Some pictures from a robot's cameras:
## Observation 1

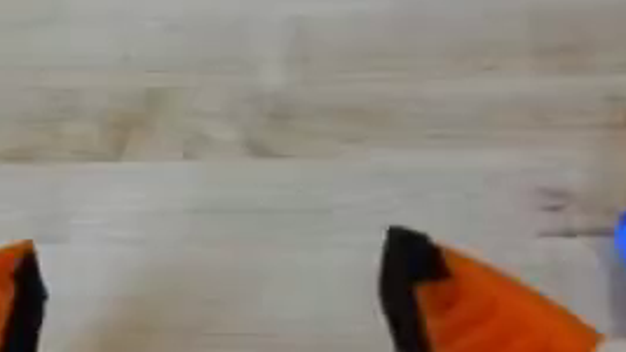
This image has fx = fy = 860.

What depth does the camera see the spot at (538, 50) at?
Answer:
19.2in
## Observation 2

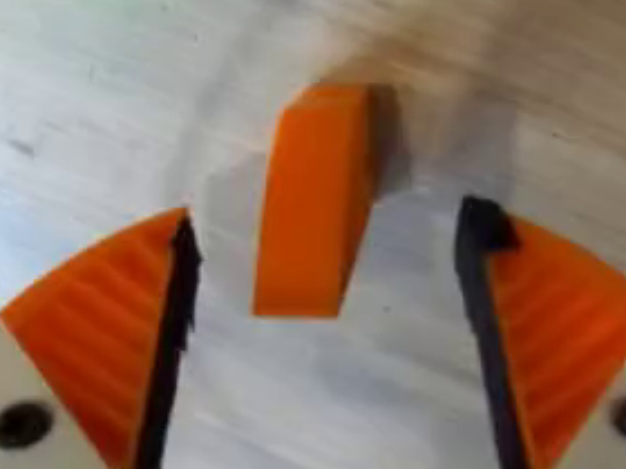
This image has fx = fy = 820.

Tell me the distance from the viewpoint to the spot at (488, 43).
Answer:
9.9in
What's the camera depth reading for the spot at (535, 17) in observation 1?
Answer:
19.6in
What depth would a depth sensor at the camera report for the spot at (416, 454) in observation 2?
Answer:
11.5in
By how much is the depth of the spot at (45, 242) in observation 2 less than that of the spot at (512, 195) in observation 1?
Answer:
6.0in
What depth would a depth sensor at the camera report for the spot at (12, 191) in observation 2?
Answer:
11.3in
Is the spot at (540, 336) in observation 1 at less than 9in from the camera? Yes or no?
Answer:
yes
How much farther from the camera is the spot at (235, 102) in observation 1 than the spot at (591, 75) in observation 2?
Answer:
8.6in
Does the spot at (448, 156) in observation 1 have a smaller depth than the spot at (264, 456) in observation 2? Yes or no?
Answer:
no
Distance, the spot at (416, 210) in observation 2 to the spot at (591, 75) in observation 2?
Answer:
2.7in
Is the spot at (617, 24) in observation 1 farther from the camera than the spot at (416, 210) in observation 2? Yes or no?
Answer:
yes
